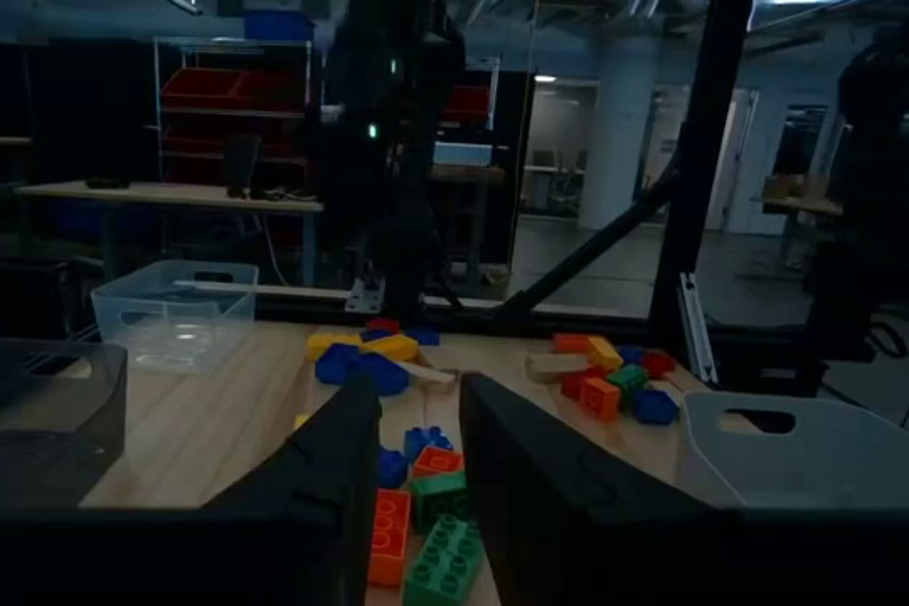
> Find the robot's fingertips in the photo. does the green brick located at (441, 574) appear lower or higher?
The green brick located at (441, 574) is lower in the photo.
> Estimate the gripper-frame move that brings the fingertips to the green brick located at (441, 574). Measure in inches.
Go 1.1in to the right, 7.5in down and 5.6in forward.
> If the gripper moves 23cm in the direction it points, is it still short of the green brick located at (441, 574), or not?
nope
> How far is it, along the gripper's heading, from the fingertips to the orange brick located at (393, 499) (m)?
0.205m forward.
